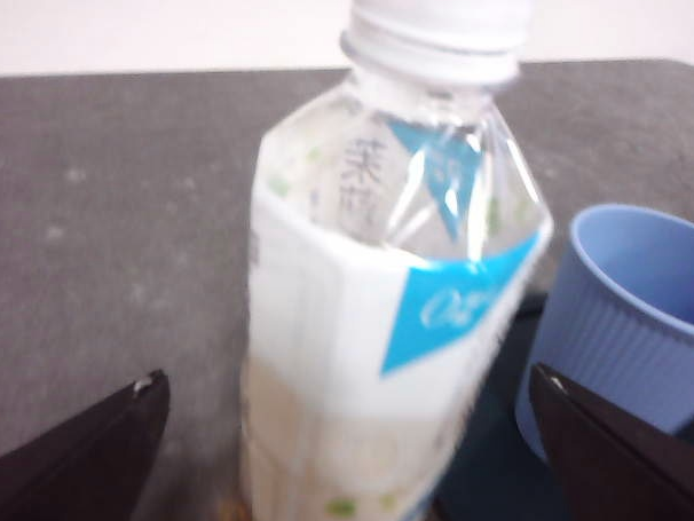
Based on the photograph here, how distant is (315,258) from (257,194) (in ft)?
0.061

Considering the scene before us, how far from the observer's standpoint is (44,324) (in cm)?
29.0

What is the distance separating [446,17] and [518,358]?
25.4cm

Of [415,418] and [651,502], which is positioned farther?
[415,418]

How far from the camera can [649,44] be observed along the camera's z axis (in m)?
0.885

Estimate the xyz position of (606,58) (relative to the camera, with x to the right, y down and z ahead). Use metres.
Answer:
(0.431, -0.336, 0.864)

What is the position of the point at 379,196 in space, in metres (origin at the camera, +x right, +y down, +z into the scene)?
(0.006, -0.012, 0.097)

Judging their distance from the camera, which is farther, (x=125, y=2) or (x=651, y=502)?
(x=125, y=2)

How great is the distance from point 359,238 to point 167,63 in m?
0.559

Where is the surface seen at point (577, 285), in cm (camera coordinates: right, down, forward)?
(9.1, 1.0, 20.5)

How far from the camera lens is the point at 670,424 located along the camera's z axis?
218 millimetres

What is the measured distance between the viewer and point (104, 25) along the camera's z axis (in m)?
0.523

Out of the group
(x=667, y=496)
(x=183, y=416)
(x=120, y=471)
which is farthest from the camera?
(x=183, y=416)

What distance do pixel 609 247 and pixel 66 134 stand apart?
1.427 ft

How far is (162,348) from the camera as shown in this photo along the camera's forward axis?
11.31 inches

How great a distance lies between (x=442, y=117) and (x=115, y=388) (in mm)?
231

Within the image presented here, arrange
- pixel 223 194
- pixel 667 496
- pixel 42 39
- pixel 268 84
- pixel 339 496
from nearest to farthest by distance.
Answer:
pixel 667 496, pixel 339 496, pixel 223 194, pixel 42 39, pixel 268 84

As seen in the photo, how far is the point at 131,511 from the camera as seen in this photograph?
0.350 ft

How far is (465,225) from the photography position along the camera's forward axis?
0.098 metres

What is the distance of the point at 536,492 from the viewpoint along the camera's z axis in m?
0.242

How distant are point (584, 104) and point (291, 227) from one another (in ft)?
2.274

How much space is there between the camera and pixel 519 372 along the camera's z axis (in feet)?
0.982
